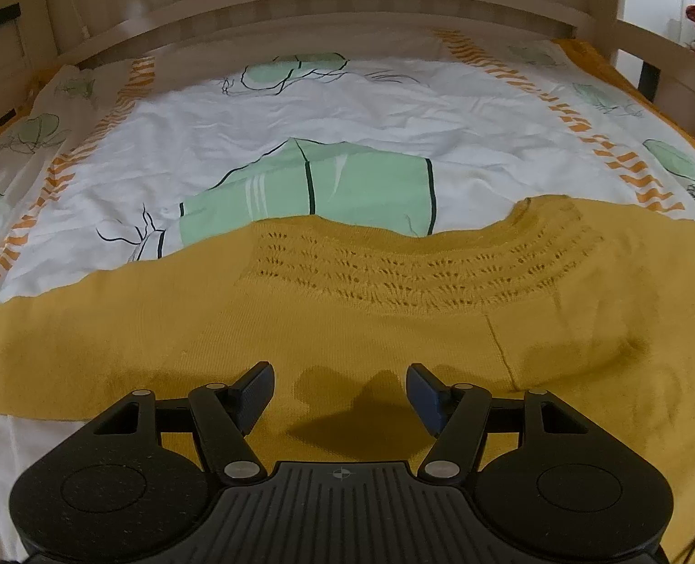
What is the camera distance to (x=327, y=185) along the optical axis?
0.918 ft

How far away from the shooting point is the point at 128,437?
0.062 metres

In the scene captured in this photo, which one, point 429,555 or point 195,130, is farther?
point 195,130

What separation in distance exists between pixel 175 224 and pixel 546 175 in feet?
1.171

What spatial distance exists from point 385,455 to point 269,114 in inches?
17.62

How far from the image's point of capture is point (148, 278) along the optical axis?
0.225 m

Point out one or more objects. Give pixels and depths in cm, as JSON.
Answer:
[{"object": "bed", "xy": [345, 126], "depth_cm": 37.1}, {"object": "mustard sweater", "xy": [345, 335], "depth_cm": 18.4}]

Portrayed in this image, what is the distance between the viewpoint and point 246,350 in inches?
7.06

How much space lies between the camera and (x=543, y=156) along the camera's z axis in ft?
1.006

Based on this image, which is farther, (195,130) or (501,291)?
(195,130)

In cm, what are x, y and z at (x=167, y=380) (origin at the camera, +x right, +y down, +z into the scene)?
(-10.1, 5.5, 16.6)

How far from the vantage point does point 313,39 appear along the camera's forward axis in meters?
0.694

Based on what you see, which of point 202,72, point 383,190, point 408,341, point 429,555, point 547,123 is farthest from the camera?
point 202,72

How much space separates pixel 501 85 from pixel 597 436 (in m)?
0.579

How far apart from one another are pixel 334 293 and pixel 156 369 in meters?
0.117

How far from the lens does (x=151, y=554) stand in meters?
0.033

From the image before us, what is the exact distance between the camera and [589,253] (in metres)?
0.210

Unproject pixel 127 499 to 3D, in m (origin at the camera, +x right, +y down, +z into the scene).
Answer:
(-0.041, 0.040, 0.043)
